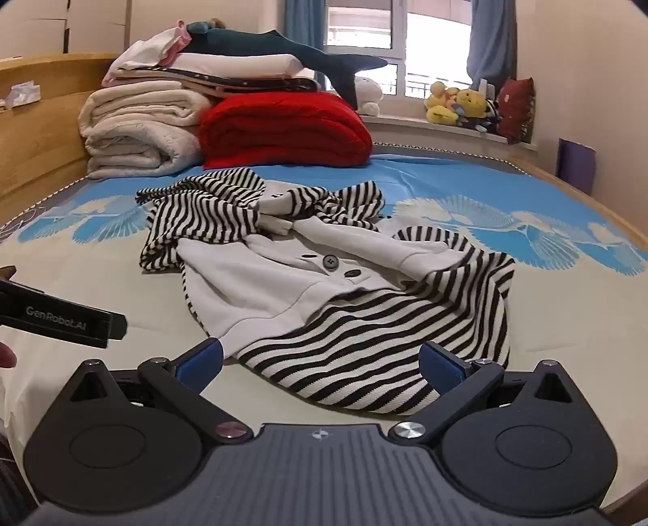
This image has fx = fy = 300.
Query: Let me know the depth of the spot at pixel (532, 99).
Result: About 110.3 cm from the camera.
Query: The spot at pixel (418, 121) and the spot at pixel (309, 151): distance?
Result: That's roughly 71.8 cm.
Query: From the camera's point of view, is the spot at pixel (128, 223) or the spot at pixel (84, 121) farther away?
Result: The farther one is the spot at pixel (84, 121).
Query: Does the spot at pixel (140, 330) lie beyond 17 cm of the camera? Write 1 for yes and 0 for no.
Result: 1
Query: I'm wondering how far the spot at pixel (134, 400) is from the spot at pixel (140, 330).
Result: Approximately 27.6 cm.
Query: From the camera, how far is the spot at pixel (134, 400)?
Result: Approximately 7.4 cm.
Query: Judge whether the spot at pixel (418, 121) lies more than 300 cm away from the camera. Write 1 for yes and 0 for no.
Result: 0
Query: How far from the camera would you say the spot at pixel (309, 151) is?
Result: The camera is 93.8 cm from the spot at pixel (309, 151).
